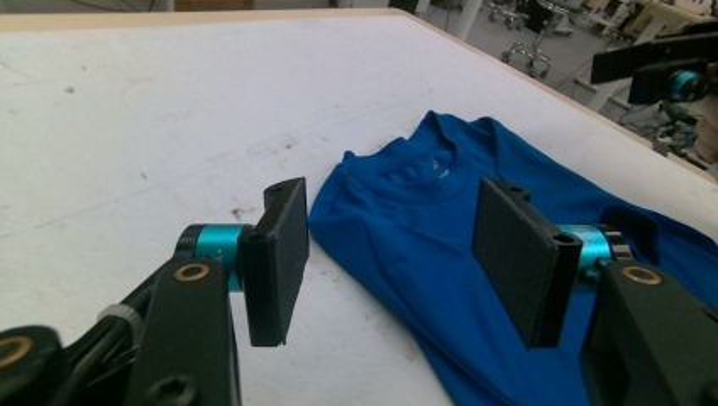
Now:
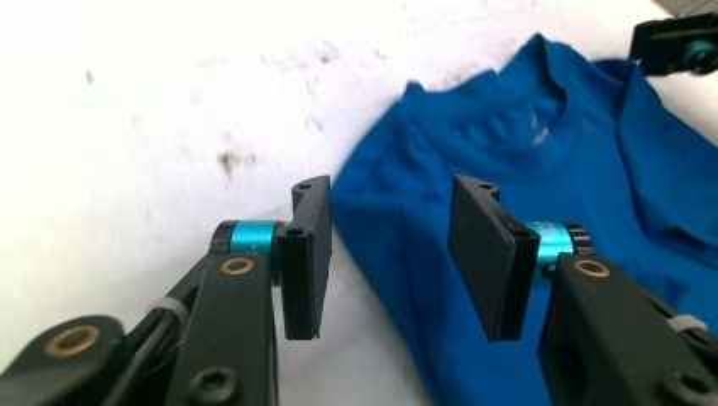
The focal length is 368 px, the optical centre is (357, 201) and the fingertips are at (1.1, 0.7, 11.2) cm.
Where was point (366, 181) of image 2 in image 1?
[329, 213]
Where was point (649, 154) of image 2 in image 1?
[523, 178]
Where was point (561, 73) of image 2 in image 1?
[450, 133]
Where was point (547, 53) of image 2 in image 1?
[439, 121]
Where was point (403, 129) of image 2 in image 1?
[345, 179]
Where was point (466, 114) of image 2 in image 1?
[388, 166]
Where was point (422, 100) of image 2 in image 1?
[355, 161]
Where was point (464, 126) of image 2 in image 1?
[388, 174]
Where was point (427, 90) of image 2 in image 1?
[358, 155]
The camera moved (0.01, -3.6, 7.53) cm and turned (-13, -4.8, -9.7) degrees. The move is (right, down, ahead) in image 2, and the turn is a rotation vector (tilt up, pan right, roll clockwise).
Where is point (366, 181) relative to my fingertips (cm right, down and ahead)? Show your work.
In image 1: (329, 213)
Lens distortion: small
Corrected for the turn = (329, 213) rotated by (13, 4.8, 9.7) degrees = (365, 127)
Disparity in y = 127 - 181 = -54 px
Pixels from centre = 127 - 201 = -74 px
Depth = (focal length · move down - pixels from centre · move ahead) / disparity = (368 · (-3.6) - (-74) · 7.53) / (-54) = (-1324.8 - (-557.22)) / (-54) = -767.58 / (-54) = 14.2 cm
Right of the camera = (x - centre x) · depth / focal length = (366 - 357) · 14.2 / 368 = 0.3 cm
Down from the camera = (y - centre y) · depth / focal length = (181 - 201) · 14.2 / 368 = -0.8 cm
Offset = (right, down, depth) - fingertips = (0.3, -0.8, 14.2) - (1.1, 0.7, 11.2) = (-0.8, -1.5, 3.0) cm
Would the fingertips close on that exact spot? no
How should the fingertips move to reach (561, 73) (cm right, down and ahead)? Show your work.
In image 1: (450, 133)
Lens distortion: small
Corrected for the turn = (450, 133) rotated by (13, 4.8, 9.7) degrees = (510, 60)
Disparity in x = 510 - 561 = -51 px
Pixels from centre = 510 - 357 = 153 px
Depth = (focal length · move right - pixels from centre · move ahead) / disparity = (368 · 0.01 - 153 · 7.53) / (-51) = (3.68 - 1152.09) / (-51) = -1148.41 / (-51) = 22.5 cm
Right of the camera = (x - centre x) · depth / focal length = (561 - 357) · 22.5 / 368 = 12.5 cm
Down from the camera = (y - centre y) · depth / focal length = (73 - 201) · 22.5 / 368 = -7.8 cm
Offset = (right, down, depth) - fingertips = (12.5, -7.8, 22.5) - (1.1, 0.7, 11.2) = (11.4, -8.5, 11.3) cm
Would the fingertips close on that exact spot? no
